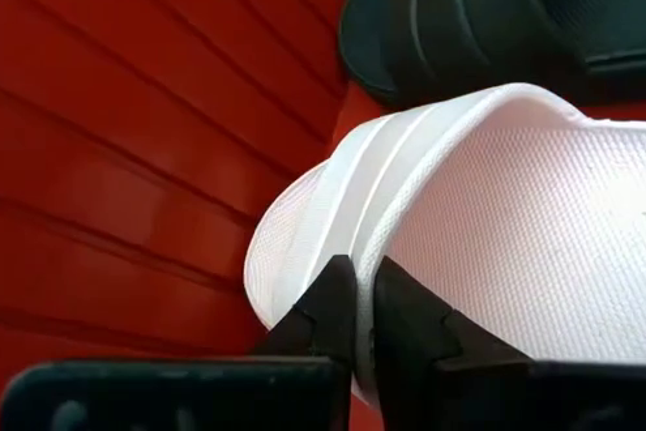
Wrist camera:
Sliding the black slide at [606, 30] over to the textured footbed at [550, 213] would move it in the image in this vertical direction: down.
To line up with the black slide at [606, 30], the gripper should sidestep right.
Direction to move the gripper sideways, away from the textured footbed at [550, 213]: left.
